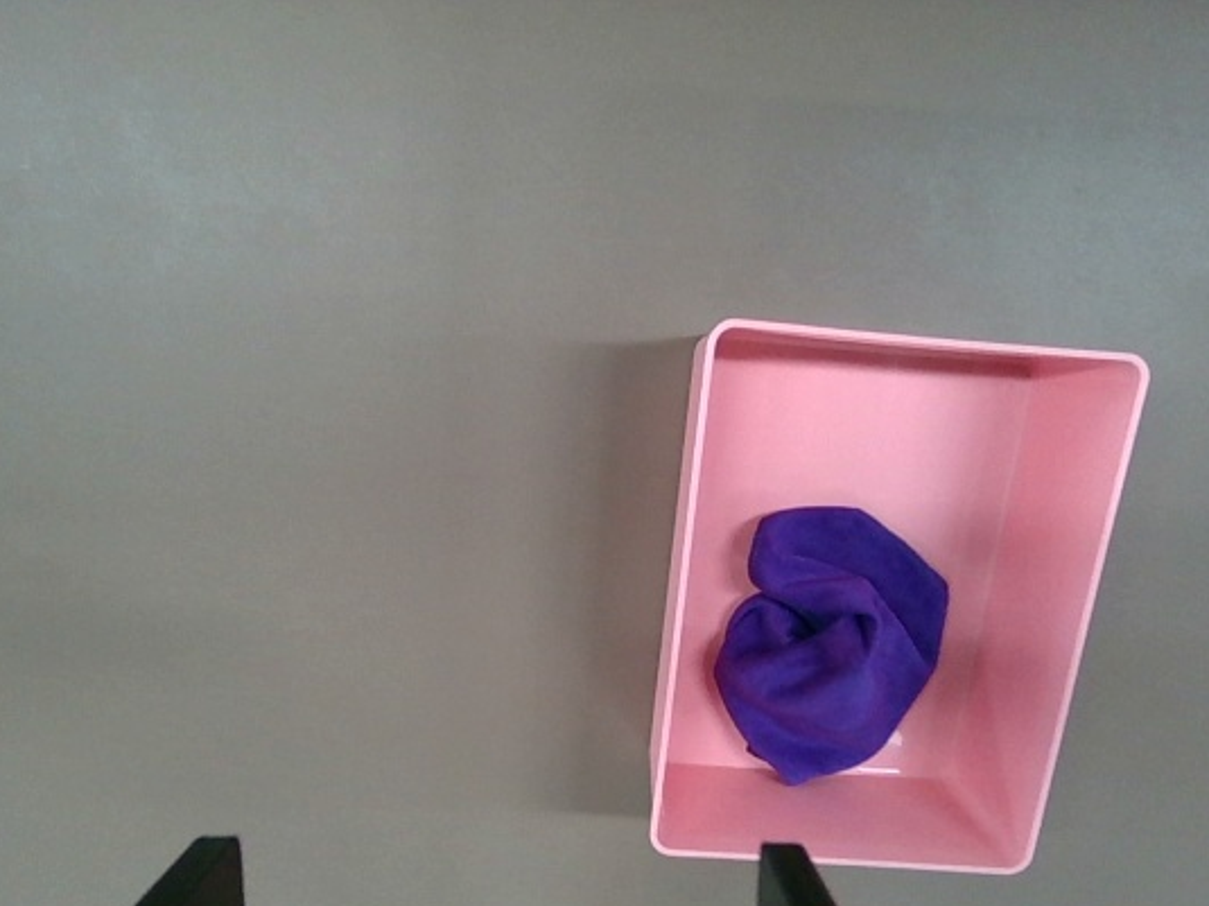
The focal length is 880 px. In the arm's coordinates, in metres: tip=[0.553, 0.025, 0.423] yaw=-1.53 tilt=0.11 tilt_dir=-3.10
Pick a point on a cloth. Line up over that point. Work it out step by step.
Cloth: pixel (825, 663)
Going straight down, the gripper lands at: (545, 491)
Offset right in the image ~ 0.179 m
Offset up in the image ~ -0.106 m
Image right, in the arm's axes = (cos(yaw), sin(yaw)) = (cos(-1.53), sin(-1.53)) = (0.041, -0.999)
Image up, in the arm's axes = (-sin(yaw), cos(yaw)) = (0.999, 0.041)
Move = offset right * image right + offset up * image up = 0.179 * (0.041, -0.999) + (-0.106) * (0.999, 0.041) = (-0.099, -0.183) m
New position = tip + move = (0.553, 0.025) + (-0.099, -0.183) = (0.454, -0.158) m
Length of the move = sqrt((-0.099)**2 + (-0.183)**2) = 0.208 m
Already lined up (within 0.02 m)? 0.208 >= 0.02, so no
